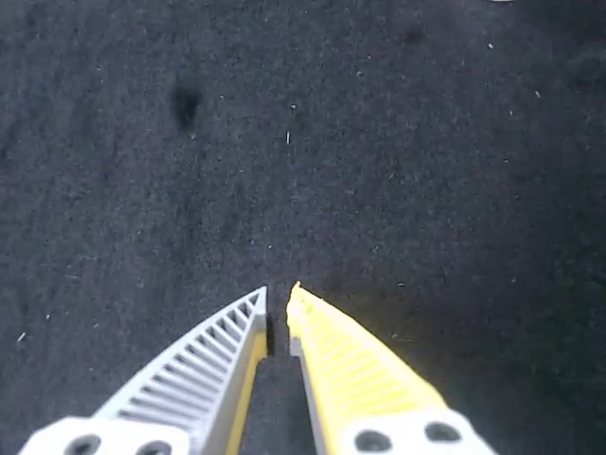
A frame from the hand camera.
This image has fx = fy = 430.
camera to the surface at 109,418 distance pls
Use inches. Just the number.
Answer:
3.1
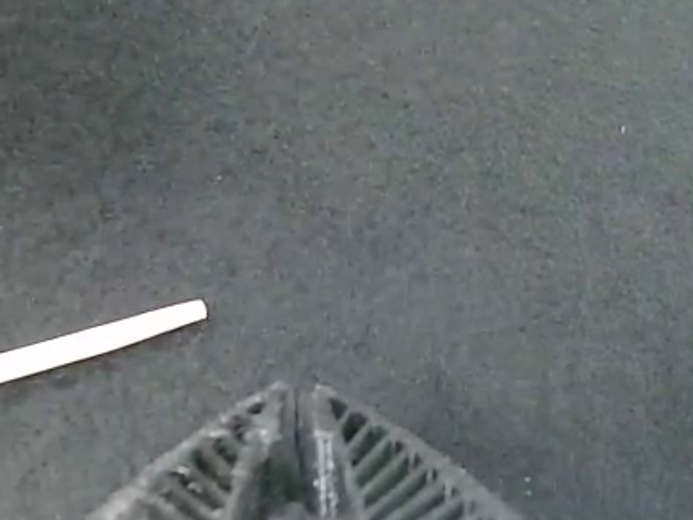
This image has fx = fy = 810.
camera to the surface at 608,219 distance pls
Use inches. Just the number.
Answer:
8.6
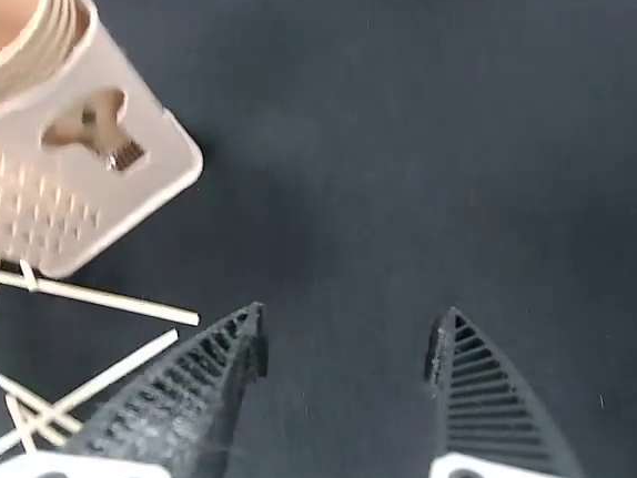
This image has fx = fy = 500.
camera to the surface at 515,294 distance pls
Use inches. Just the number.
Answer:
12.3
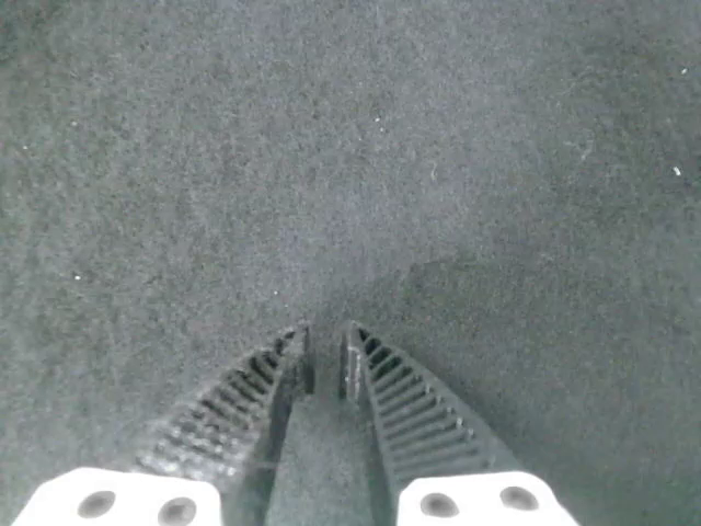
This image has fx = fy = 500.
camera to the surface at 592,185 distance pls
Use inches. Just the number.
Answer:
5.7
